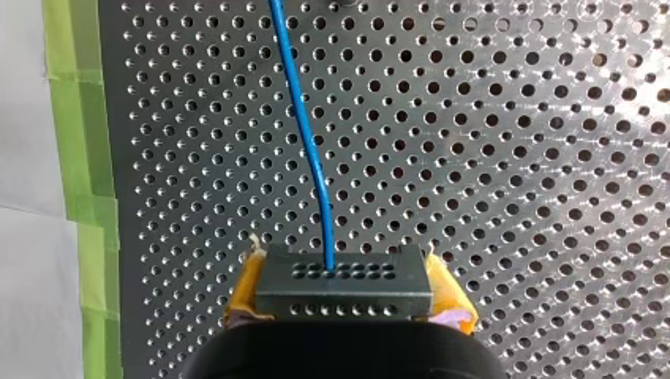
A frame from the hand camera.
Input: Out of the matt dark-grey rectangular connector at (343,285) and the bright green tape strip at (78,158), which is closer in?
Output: matt dark-grey rectangular connector
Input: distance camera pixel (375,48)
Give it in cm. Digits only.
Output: 32.5
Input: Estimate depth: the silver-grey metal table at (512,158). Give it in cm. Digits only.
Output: 32.3
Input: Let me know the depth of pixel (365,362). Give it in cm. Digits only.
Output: 7.7
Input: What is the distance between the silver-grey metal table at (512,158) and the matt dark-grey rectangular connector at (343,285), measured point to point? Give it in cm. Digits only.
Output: 25.0
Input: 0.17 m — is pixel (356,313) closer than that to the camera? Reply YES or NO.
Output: YES
